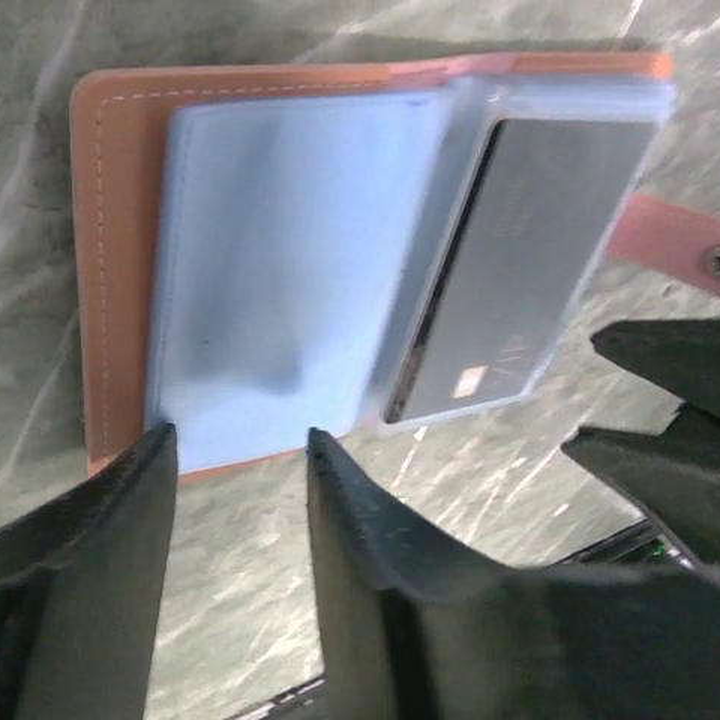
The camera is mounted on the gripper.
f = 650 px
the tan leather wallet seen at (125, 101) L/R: left
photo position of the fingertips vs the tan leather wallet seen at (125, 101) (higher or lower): lower
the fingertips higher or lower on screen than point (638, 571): higher
